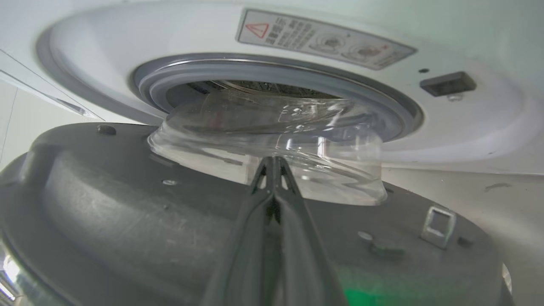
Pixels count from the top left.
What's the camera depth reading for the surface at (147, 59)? Approx. 6.0 inches
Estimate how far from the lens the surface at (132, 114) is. Approx. 12.3 inches
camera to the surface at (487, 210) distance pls Approx. 17.0 inches
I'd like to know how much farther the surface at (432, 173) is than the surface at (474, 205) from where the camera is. Approx. 2.9 inches
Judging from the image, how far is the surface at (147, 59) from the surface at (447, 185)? Approx. 25.5 inches
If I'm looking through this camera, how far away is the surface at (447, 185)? Approx. 19.7 inches
